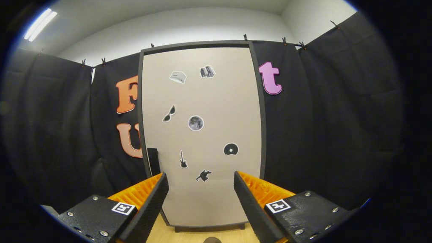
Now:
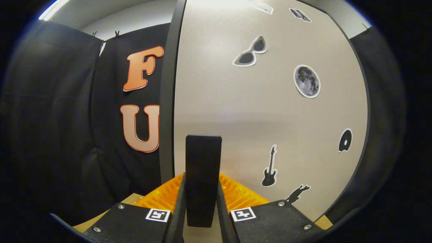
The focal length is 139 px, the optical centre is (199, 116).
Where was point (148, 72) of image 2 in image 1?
[134, 98]
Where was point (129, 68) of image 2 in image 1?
[119, 94]
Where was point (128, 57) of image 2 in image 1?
[117, 85]
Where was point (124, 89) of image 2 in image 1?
[117, 111]
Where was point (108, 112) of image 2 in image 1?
[108, 129]
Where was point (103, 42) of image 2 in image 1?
[92, 68]
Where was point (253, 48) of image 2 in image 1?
[170, 112]
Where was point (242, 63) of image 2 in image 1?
[165, 120]
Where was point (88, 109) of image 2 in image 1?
[90, 128]
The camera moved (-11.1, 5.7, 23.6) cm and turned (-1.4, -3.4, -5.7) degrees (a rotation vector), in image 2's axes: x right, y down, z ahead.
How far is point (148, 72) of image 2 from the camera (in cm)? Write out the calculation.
In image 1: (134, 98)
Lens distortion: too large to triangulate
Depth by eye ≈ 68.8 cm
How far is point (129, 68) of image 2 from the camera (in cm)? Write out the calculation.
In image 1: (119, 94)
Lens distortion: too large to triangulate
Depth by eye ≈ 72.6 cm
